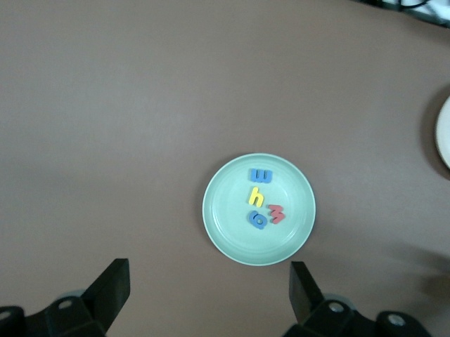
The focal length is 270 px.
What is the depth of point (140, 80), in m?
0.499
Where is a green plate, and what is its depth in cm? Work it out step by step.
Location: (235, 231)
Edge pixels: (218, 249), (298, 169)
Size in the image = √((298 - 218)² + (249 - 169)²) = 113 px
True size ≈ 19.9 cm
Distance = focal length × true size / size in the image = 270 × 19.9 / 113 = 47.5 cm
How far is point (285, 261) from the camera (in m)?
0.508
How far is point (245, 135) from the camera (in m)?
0.502
